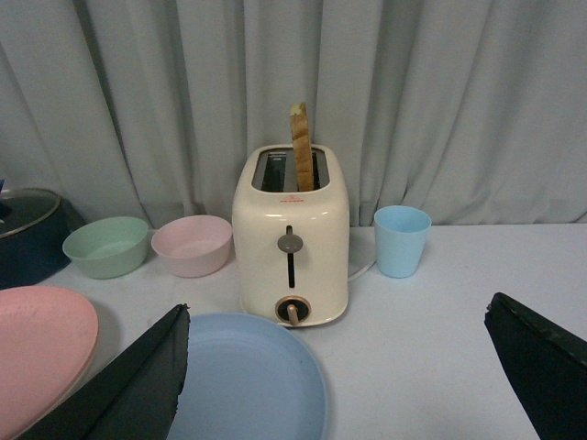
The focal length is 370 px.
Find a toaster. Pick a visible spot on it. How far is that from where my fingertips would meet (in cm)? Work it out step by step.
Where the fingertips would meet: pixel (322, 306), depth ≈ 10.0 cm
Toaster: pixel (260, 238), depth ≈ 37.2 cm
Forward = object depth − fingertip depth = 37.2 − 10.0 = 27.2 cm
Right of the fingertips ≈ -4.1 cm
Down from the fingertips ≈ -0.8 cm
Distance = √(forward² + right² + down²) = √(27.2² + (-4.1)² + (-0.8)²) = 27.5 cm
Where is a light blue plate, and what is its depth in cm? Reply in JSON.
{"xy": [242, 380], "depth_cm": 37.5}
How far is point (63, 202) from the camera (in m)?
0.587
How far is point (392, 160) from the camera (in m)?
0.553
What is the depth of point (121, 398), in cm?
7.1
